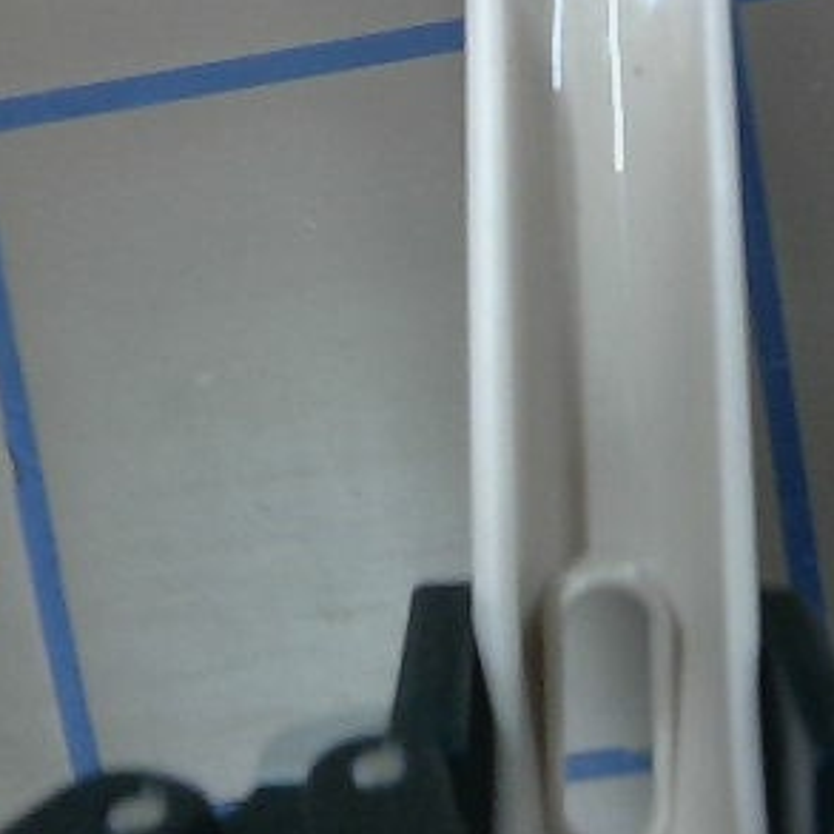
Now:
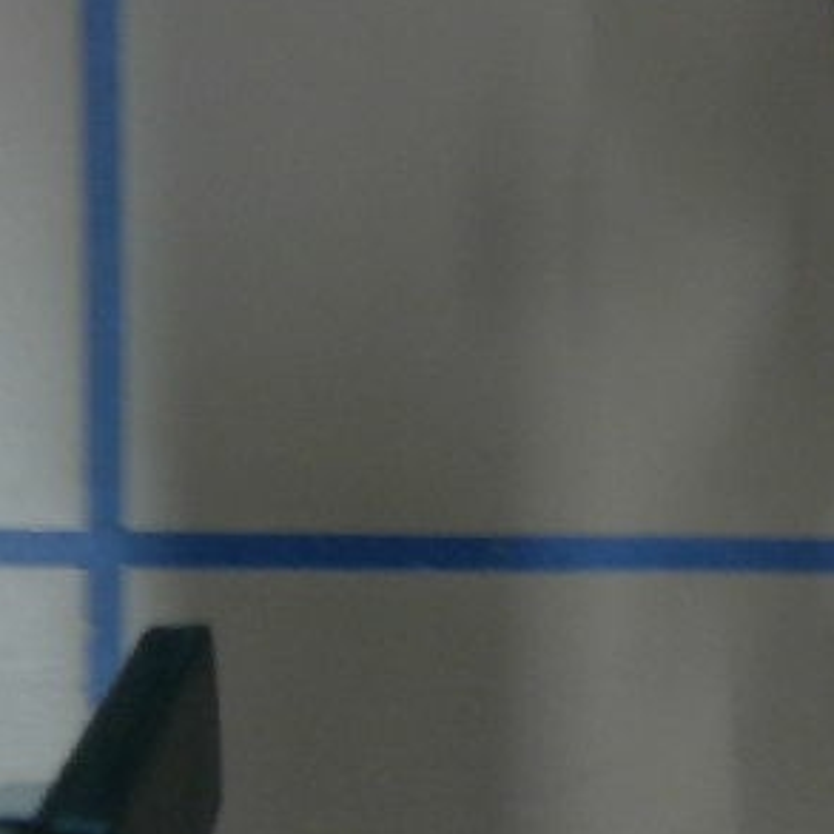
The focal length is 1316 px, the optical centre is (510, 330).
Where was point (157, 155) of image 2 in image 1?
[832, 436]
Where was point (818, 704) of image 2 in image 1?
out of view
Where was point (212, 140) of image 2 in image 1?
out of view
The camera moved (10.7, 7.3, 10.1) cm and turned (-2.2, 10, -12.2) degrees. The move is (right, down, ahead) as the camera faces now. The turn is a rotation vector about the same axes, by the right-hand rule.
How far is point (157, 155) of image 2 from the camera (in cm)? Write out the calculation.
In image 1: (832, 436)
Lens distortion: small
Without the rotation = (832, 436) rotated by (2.2, -10, 12.2) degrees = (574, 423)
Parallax in x = 574 − 157 = 417 px
Pixels from centre = 574 − 510 = 64 px
Depth = (focal length × move right − pixels from centre × move ahead) / parallax = (1316 × 10.7 − 64 × 10.1) / 417 = (14081.2 − 646.4) / 417 = 13434.8 / 417 = 32.2 cm
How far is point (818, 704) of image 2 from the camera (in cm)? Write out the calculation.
In image 1: out of view, so can't triangulate
Estimated depth ≈ 35.6 cm
